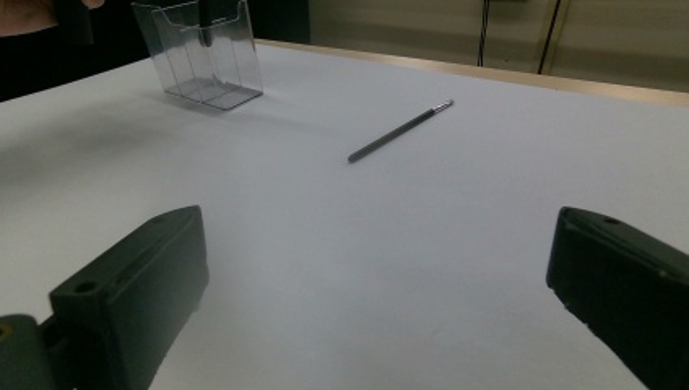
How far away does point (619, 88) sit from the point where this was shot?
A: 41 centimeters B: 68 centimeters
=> A
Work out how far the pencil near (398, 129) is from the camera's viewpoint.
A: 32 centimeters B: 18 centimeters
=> A
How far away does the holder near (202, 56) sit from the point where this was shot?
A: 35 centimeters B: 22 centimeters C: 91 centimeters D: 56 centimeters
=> A
